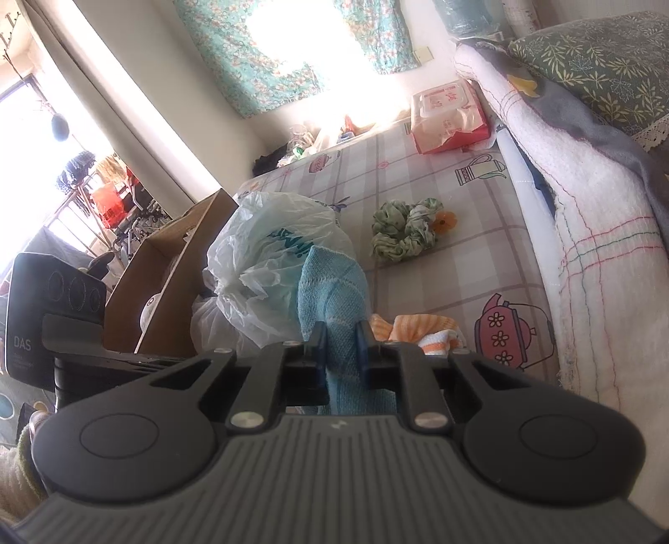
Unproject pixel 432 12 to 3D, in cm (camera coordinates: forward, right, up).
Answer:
(127.7, 51.7, 136.2)

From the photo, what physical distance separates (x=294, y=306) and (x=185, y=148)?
1817 millimetres

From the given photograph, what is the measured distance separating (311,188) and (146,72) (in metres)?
1.731

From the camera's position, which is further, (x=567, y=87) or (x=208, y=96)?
(x=208, y=96)

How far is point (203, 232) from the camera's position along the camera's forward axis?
46.3 cm

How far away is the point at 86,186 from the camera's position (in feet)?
7.479

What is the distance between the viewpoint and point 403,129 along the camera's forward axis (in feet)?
1.826

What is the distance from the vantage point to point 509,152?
0.338 metres

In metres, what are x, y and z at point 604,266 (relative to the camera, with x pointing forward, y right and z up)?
(0.161, 0.187, -0.006)

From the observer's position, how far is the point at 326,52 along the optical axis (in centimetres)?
149.1

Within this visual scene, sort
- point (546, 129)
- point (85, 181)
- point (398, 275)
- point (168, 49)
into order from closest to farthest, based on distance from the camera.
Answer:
1. point (546, 129)
2. point (398, 275)
3. point (168, 49)
4. point (85, 181)

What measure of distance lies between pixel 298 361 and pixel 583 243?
8.62 inches

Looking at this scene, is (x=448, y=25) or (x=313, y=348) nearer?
(x=313, y=348)

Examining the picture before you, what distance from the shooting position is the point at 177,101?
161.6 centimetres

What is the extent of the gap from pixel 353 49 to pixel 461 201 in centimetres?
153.6

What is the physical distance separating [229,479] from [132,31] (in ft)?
7.643

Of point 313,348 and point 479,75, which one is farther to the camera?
point 479,75

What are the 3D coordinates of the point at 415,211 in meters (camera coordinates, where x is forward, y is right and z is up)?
(0.346, 0.087, 0.054)

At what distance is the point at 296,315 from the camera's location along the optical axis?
0.291 m

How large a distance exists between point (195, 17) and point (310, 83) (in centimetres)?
98.7

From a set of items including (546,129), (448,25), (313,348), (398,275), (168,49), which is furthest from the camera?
(168,49)

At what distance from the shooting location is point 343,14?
51.14 inches

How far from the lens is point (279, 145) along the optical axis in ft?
7.518
